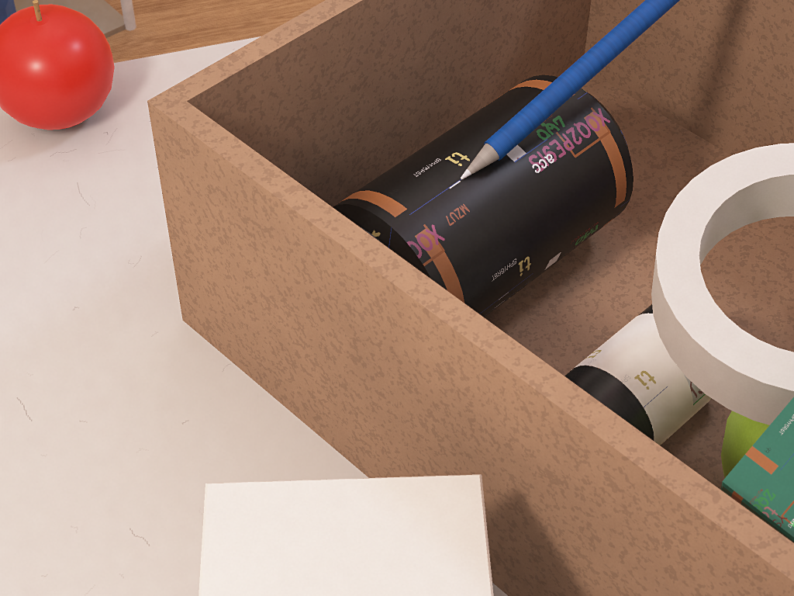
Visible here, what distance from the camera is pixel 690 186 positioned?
0.504 meters

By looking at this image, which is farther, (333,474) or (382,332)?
(333,474)

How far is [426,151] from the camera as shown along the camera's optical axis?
57.9 centimetres

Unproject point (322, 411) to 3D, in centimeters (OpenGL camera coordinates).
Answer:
(-2.9, -4.4, -55.4)

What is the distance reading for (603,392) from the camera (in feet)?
1.721

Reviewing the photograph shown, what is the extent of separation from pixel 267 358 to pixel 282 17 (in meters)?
1.581

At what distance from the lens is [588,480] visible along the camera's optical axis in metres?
0.436

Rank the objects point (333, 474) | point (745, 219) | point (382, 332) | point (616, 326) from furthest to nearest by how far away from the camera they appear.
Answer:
point (616, 326), point (333, 474), point (745, 219), point (382, 332)

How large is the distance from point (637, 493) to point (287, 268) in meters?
0.158

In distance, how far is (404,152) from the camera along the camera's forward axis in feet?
2.117

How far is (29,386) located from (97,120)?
16.7 cm

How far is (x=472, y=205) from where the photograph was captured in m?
0.556

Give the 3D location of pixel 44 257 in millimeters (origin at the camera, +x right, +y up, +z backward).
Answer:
(-156, 18, -635)

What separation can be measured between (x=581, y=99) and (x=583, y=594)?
8.52 inches

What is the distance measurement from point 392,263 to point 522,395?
6.4cm

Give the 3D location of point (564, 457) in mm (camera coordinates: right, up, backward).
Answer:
(51, -49, -439)

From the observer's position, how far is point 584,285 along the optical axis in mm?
620

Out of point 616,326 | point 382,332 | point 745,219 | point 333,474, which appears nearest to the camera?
point 382,332

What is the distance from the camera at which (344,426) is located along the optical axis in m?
0.546

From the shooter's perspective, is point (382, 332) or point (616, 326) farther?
point (616, 326)

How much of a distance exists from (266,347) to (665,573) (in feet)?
0.641

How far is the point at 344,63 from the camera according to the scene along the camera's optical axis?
0.578m

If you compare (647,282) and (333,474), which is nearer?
(333,474)
